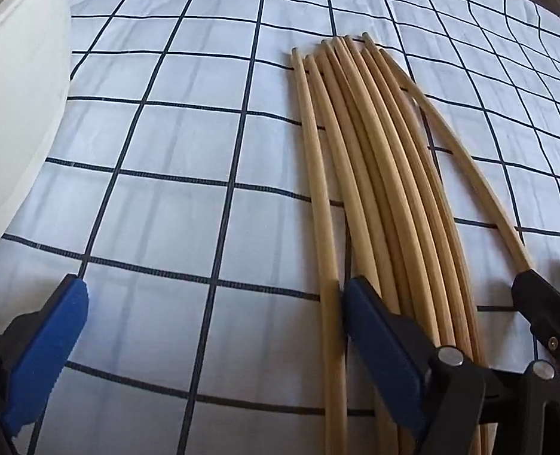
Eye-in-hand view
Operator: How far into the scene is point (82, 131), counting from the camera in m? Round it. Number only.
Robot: 0.14
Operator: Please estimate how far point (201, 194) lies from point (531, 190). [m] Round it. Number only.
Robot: 0.17
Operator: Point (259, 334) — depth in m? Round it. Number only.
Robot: 0.12
